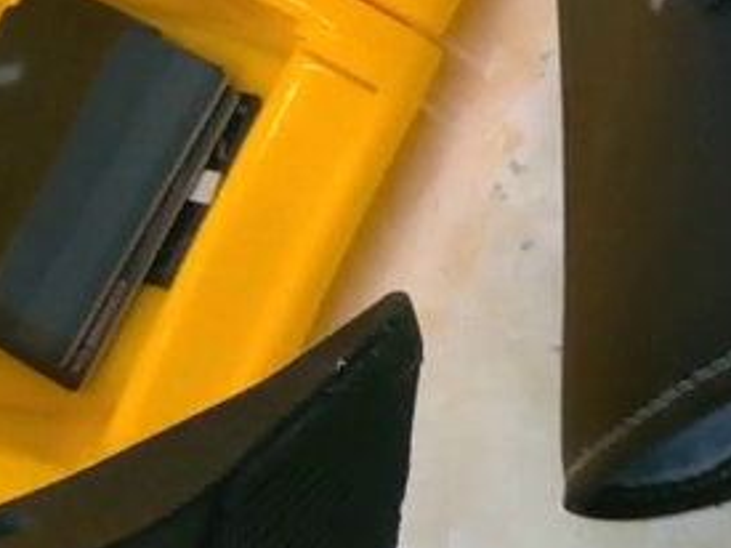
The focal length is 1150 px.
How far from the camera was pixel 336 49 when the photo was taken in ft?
0.816

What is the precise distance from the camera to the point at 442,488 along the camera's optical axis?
0.863ft

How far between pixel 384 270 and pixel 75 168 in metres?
0.096

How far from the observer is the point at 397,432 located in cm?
13.7

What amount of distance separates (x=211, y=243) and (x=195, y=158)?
6.6 cm

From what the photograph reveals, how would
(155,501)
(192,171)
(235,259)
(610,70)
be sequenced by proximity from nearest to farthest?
(155,501) < (610,70) < (235,259) < (192,171)

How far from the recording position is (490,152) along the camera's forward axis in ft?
0.902

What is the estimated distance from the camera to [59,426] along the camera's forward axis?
0.933 feet

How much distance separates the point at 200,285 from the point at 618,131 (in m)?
0.139

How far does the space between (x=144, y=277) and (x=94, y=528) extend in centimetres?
23.6

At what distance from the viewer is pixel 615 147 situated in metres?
0.129

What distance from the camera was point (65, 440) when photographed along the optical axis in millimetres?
274

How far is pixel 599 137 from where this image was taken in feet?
0.437

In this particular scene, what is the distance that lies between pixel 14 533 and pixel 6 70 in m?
0.292

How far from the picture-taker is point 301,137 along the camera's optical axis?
25.3 centimetres

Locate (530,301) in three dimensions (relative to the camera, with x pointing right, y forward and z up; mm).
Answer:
(37, 261, -6)

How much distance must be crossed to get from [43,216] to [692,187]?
0.811ft

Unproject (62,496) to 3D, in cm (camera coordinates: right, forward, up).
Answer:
(-2.1, 9.4, -1.6)

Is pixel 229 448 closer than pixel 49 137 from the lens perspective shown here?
Yes

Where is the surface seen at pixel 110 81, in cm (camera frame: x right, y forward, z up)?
(-6.6, 33.2, 5.2)

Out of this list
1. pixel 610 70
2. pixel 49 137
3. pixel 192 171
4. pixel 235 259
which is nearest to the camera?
pixel 610 70

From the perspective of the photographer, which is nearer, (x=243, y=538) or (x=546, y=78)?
(x=243, y=538)
